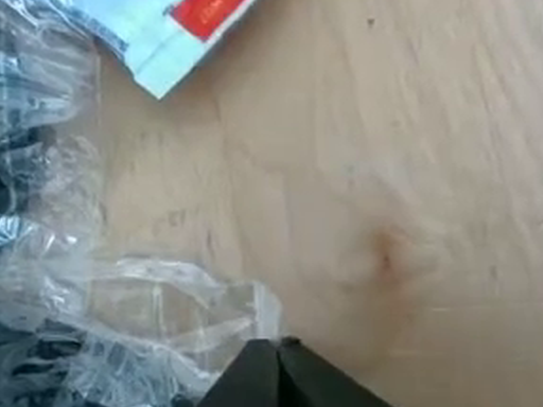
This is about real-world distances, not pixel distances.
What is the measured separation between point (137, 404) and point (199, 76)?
0.223 ft

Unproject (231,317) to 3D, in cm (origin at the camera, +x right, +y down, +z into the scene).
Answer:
(-0.8, 2.2, 11.7)

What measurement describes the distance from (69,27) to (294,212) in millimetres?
63

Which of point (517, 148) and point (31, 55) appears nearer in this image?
point (517, 148)

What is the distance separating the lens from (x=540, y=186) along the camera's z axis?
106 millimetres

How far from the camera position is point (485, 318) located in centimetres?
10.5

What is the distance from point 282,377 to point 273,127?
0.175ft

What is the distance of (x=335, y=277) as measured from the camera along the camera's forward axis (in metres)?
0.11

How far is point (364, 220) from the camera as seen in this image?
0.11m

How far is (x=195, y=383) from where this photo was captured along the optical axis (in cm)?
11.4

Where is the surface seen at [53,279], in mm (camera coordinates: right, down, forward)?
(-46, 16, 125)

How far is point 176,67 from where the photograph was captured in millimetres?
121

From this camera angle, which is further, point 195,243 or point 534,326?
point 195,243

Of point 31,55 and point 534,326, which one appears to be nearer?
point 534,326

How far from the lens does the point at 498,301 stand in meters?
0.10

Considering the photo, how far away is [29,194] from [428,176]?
0.08 m

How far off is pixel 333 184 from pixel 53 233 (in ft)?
0.20

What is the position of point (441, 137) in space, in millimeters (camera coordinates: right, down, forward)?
(30, -11, 112)

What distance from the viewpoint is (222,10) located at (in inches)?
4.77

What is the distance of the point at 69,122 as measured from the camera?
130 mm

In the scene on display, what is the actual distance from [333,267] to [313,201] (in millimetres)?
13
